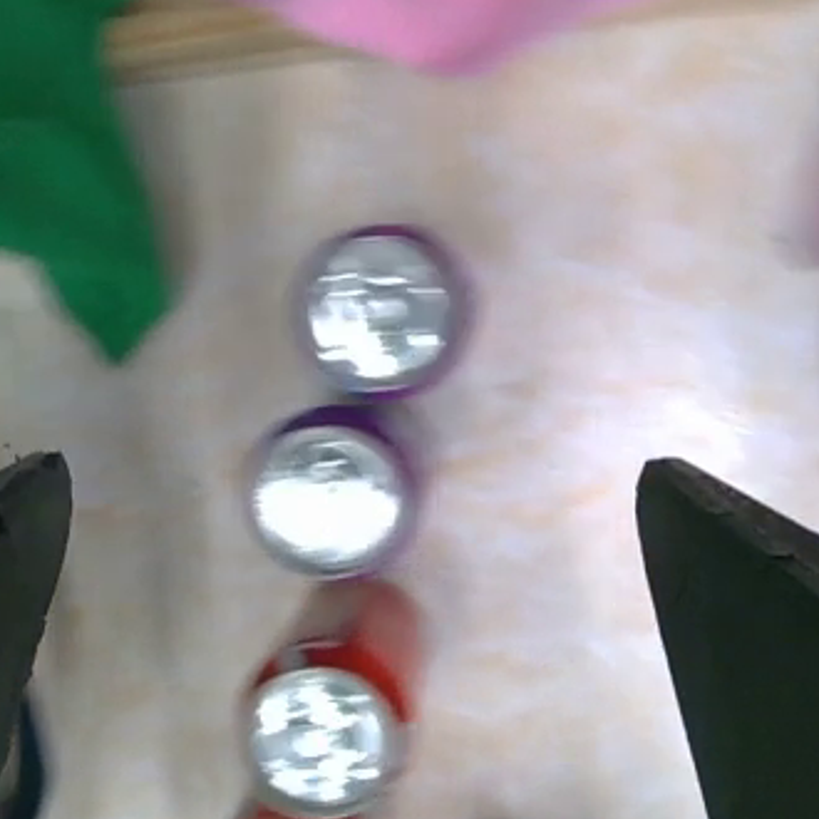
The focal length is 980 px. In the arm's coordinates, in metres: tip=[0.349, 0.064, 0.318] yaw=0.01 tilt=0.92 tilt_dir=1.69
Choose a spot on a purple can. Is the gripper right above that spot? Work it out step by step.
Purple can: pixel (336, 480)
Going straight down, the gripper lands at: (449, 403)
Offset right in the image ~ -0.034 m
Offset up in the image ~ -0.024 m
Image right, in the arm's axes = (cos(yaw), sin(yaw)) = (cos(0.01), sin(0.01)) = (1.000, 0.010)
Image up, in the arm's axes = (-sin(yaw), cos(yaw)) = (-0.010, 1.000)
Move = offset right * image right + offset up * image up = -0.034 * (1.000, 0.010) + (-0.024) * (-0.010, 1.000) = (-0.034, -0.024) m
New position = tip + move = (0.349, 0.064) + (-0.034, -0.024) = (0.315, 0.040) m
Length of the move = sqrt((-0.034)**2 + (-0.024)**2) = 0.042 m
Lined up (within 0.02 m)? 0.042 >= 0.02, so no
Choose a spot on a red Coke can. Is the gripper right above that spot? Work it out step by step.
Red Coke can: pixel (331, 703)
Going straight down, the gripper lands at: (449, 403)
Offset right in the image ~ -0.035 m
Offset up in the image ~ -0.103 m
Image right, in the arm's axes = (cos(yaw), sin(yaw)) = (cos(0.01), sin(0.01)) = (1.000, 0.010)
Image up, in the arm's axes = (-sin(yaw), cos(yaw)) = (-0.010, 1.000)
Move = offset right * image right + offset up * image up = -0.035 * (1.000, 0.010) + (-0.103) * (-0.010, 1.000) = (-0.034, -0.103) m
New position = tip + move = (0.349, 0.064) + (-0.034, -0.103) = (0.315, -0.039) m
Length of the move = sqrt((-0.034)**2 + (-0.103)**2) = 0.108 m
Lined up (within 0.02 m)? 0.108 >= 0.02, so no
